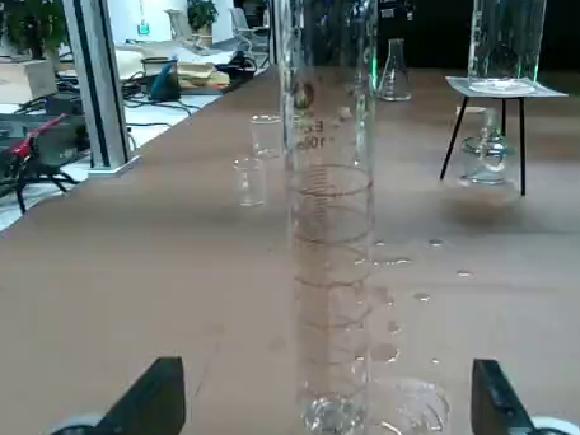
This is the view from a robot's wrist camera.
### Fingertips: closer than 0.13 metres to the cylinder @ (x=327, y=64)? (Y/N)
Y

